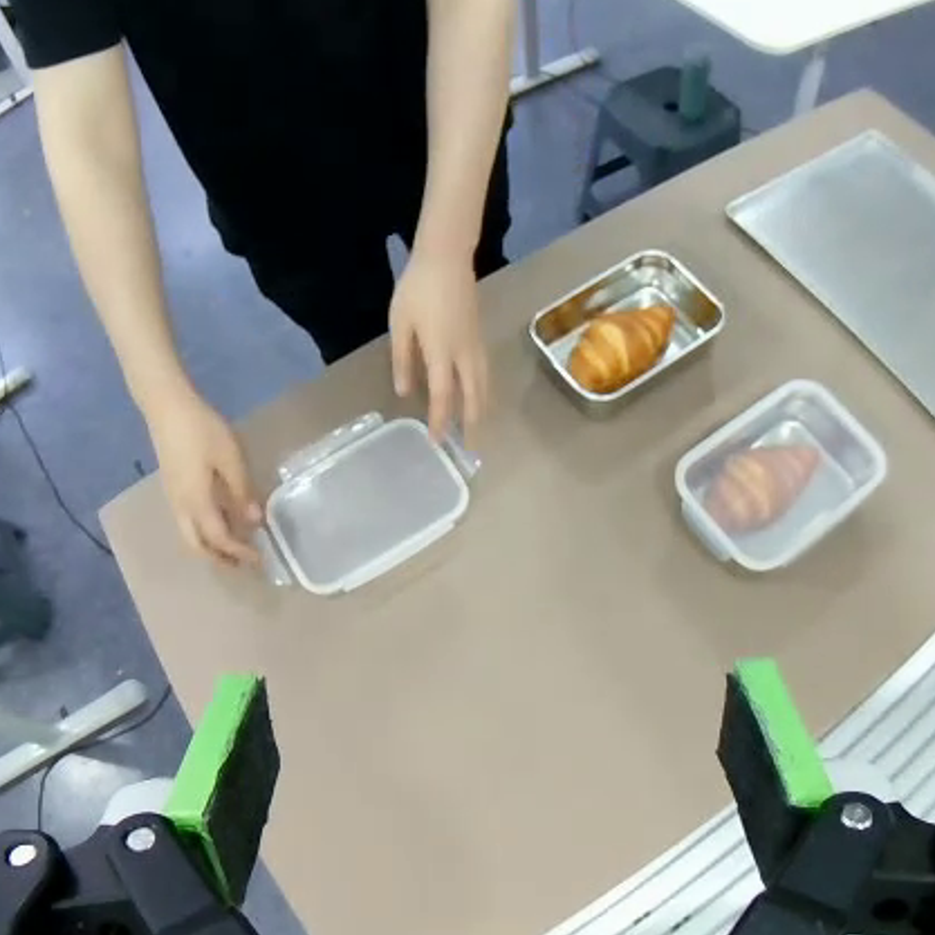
Would rotating the camera to the right push the container @ (797, 415) further from the centre of view? Answer: no
To keep a napkin apart from the croissant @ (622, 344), which side of the photo, left or right, should it be placed on? Answer: left
